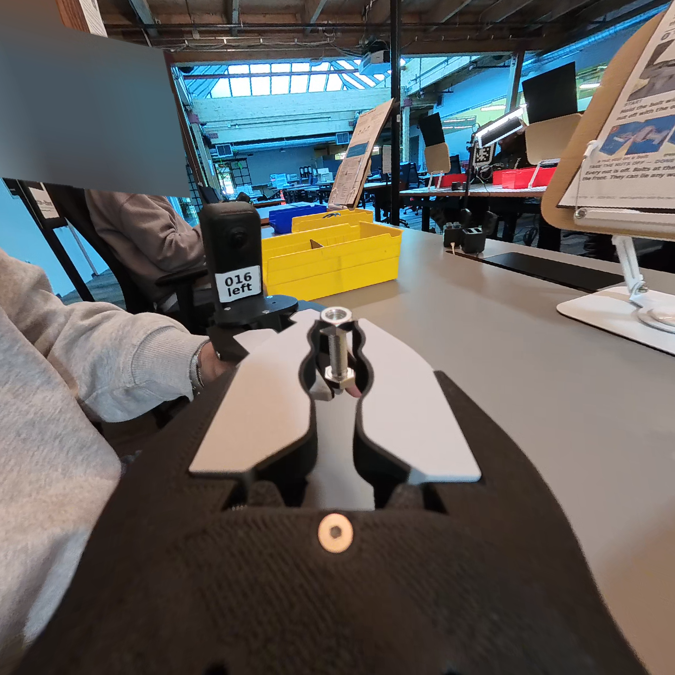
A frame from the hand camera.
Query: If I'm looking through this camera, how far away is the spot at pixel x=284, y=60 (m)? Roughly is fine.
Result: 4.9
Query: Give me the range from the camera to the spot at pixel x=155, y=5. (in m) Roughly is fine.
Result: 3.9
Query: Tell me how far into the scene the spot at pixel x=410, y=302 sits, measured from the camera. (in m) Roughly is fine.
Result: 0.5
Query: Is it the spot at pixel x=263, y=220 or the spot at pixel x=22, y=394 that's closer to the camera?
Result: spot at pixel x=22, y=394
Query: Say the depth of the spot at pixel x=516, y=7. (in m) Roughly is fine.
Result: 4.8
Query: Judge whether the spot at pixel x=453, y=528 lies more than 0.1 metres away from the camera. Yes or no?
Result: no
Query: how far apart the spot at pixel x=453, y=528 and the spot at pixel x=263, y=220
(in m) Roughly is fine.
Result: 2.0
